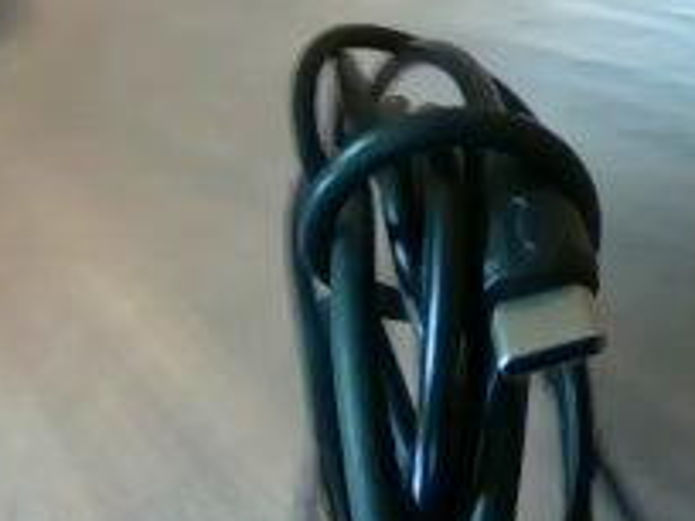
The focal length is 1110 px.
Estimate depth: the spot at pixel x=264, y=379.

0.348 m

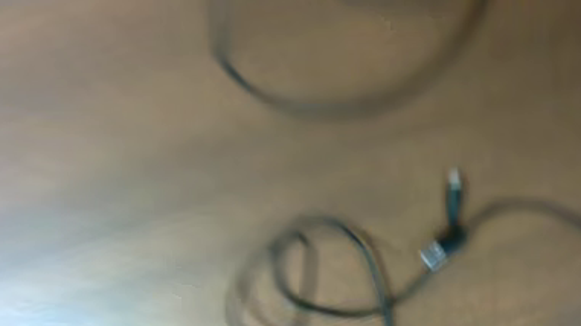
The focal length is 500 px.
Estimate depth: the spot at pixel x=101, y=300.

0.357 m

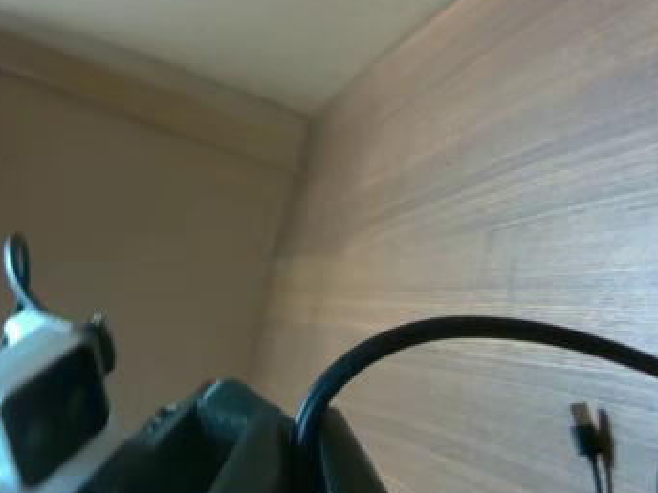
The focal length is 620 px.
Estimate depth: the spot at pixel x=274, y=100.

1.083 m

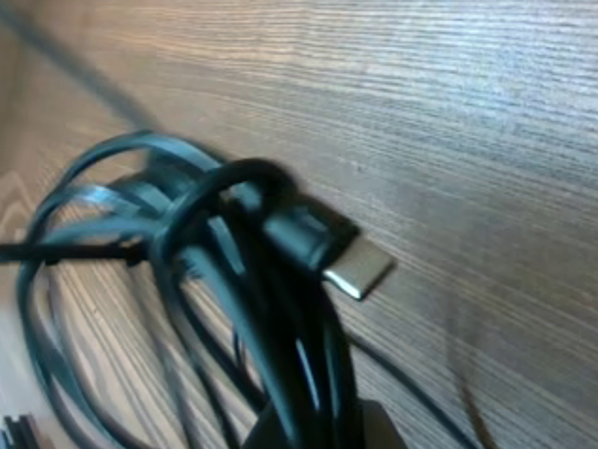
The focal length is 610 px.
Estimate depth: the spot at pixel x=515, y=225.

0.209 m

